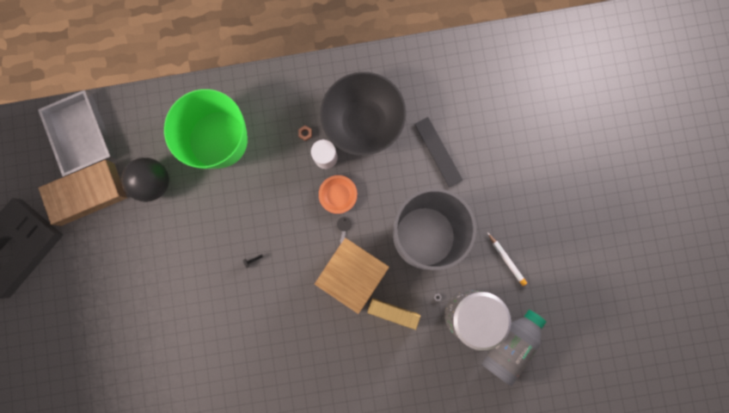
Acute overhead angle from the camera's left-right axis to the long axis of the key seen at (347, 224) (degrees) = 79
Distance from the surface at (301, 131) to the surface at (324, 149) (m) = 0.063
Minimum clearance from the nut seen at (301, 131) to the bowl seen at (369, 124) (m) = 0.030
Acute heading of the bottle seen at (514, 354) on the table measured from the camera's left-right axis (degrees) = 54
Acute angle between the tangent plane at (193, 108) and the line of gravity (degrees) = 10
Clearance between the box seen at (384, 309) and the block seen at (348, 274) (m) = 0.005
